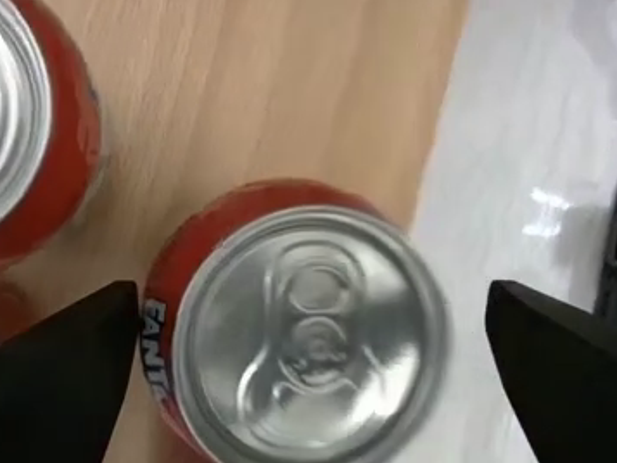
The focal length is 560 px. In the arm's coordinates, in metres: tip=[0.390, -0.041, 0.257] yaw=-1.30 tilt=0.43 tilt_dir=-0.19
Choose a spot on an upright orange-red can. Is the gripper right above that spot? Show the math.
Upright orange-red can: at (301, 329)
Going straight down, the gripper lands at: (307, 304)
Gap right in the picture: about -0.002 m
Gap up in the picture: about -0.004 m
Picture right, in the arm's axes = (cos(yaw), sin(yaw)) = (cos(-1.30), sin(-1.30)) = (0.267, -0.964)
Picture up, in the arm's axes = (-sin(yaw), cos(yaw)) = (0.964, 0.267)
Move = gap right * picture right + gap up * picture up = -0.002 * (0.267, -0.964) + (-0.004) * (0.964, 0.267) = (-0.004, 0.001) m
New position = tip + move = (0.390, -0.041) + (-0.004, 0.001) = (0.386, -0.040) m
Length of the move = sqrt((-0.004)^2 + 0.001^2) = 0.004 m
Lined up (within 0.02 m)? 0.004 < 0.02, so yes
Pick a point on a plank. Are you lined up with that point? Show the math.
Plank: at (268, 80)
Going straight down, the gripper lands at: (307, 304)
Gap right in the picture: about 0.018 m, after correcting for the viewing angle (in raw pixels, the point is left of the landing spot)
Gap up in the picture: about 0.075 m
Picture right, in the arm's axes = (cos(yaw), sin(yaw)) = (cos(-1.30), sin(-1.30)) = (0.267, -0.964)
Picture up, in the arm's axes = (-sin(yaw), cos(yaw)) = (0.964, 0.267)
Move = gap right * picture right + gap up * picture up = 0.018 * (0.267, -0.964) + 0.075 * (0.964, 0.267) = (0.077, 0.003) m
New position = tip + move = (0.390, -0.041) + (0.077, 0.003) = (0.467, -0.038) m
Length of the move = sqrt(0.077^2 + 0.003^2) = 0.077 m
Lined up (within 0.02 m)? 0.077 >= 0.02, so no
